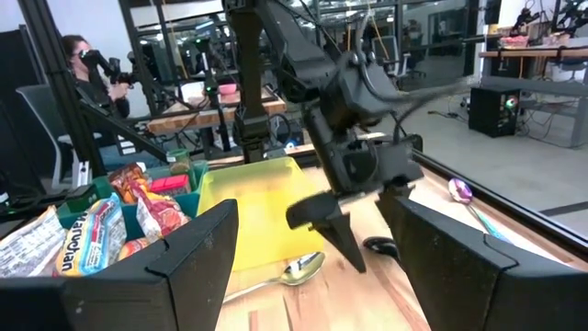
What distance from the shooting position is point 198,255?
0.074 metres

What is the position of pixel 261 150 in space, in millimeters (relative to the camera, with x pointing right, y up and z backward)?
(-73, 36, -728)

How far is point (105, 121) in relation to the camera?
64.6cm

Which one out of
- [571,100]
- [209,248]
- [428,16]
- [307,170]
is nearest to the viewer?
[209,248]

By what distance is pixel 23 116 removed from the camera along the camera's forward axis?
3038 millimetres

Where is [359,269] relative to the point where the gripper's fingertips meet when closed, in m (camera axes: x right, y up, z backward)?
(0.068, -0.102, -0.236)

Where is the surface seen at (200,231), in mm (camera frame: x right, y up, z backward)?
(-24, -18, -80)

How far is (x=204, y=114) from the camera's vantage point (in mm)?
1594

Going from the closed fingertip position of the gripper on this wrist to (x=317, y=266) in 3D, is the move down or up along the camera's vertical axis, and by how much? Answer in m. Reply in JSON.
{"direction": "down", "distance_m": 0.111}

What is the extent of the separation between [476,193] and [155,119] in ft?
5.232

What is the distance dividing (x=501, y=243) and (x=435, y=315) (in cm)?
3.4

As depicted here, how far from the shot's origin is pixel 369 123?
12.76 inches

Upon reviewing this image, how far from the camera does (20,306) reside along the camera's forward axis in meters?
0.038

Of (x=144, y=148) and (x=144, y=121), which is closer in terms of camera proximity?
(x=144, y=148)

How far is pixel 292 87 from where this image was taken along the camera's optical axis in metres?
0.388

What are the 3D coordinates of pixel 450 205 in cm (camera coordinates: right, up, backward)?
(27.2, -6.9, -51.4)

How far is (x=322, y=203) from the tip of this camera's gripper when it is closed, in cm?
22.4

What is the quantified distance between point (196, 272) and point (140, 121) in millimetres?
1812

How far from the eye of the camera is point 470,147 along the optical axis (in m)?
3.180

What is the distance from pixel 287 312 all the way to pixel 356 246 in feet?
0.361

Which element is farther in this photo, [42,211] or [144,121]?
[144,121]

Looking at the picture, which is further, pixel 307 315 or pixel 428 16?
pixel 428 16

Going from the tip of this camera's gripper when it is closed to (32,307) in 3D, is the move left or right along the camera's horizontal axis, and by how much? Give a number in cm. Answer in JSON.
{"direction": "left", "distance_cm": 4.3}

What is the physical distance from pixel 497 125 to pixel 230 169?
3628 mm

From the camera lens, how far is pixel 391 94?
0.321m

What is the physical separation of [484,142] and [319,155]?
11.706ft

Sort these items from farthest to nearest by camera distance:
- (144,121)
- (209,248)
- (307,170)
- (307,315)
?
(144,121)
(307,170)
(307,315)
(209,248)
